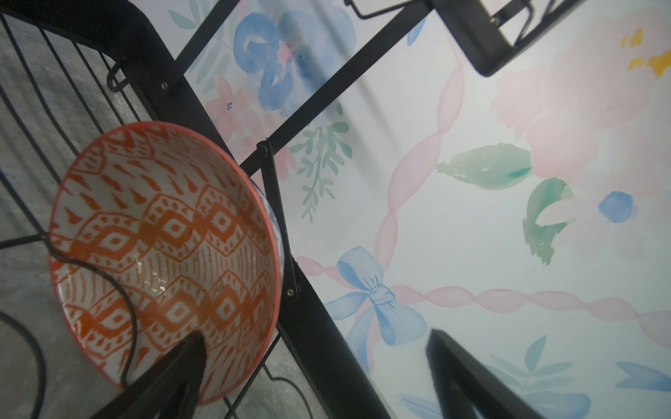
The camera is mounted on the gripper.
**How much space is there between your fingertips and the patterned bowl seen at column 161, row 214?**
11.6 cm

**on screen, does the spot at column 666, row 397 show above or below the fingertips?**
below

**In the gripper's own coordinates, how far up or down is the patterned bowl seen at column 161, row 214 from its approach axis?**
up by 2.1 cm

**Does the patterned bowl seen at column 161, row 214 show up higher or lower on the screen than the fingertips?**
higher

